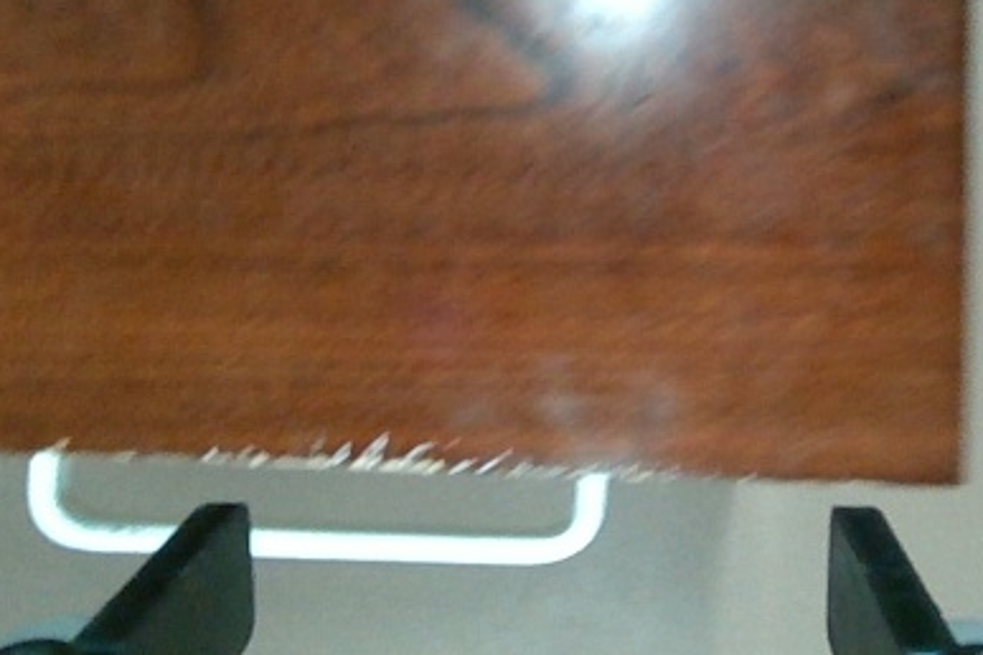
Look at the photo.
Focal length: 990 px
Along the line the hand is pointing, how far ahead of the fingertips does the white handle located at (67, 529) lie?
248 mm.

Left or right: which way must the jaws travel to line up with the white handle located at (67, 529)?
Left for the white handle located at (67, 529).

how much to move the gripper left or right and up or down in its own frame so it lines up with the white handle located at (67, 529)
Shift 221 mm to the left and 108 mm down.

